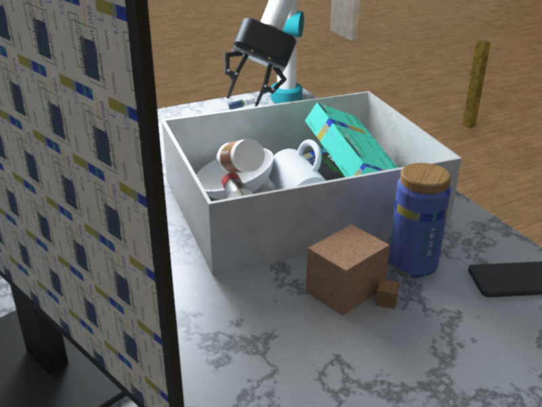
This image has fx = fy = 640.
Compute the depth of the box at [346, 268] in camera coordinates. Reply in plain English. -> 81.2 centimeters or so.
the bottle at [241, 156] vs pixel [383, 145], which is further away
Reply in plain English. -> Pixel [383, 145] is deeper.
Now find how far the battery at [241, 103] is from the bottle at [241, 156]. Reply in plain English. -> Around 26.0 centimeters.
Tell me the distance between pixel [240, 105] and the box at [346, 268]. Reply in plain English. -> About 45.9 centimeters, straight-line.
Not the pixel distance, the real one: how far is pixel [248, 186] from pixel [255, 247]? Reply in plain English. -> Approximately 14.5 centimeters.
How far apart are pixel [239, 203] and pixel [454, 145] in real space, point to point? Reply in plain English. -> Looks like 216.7 centimeters.
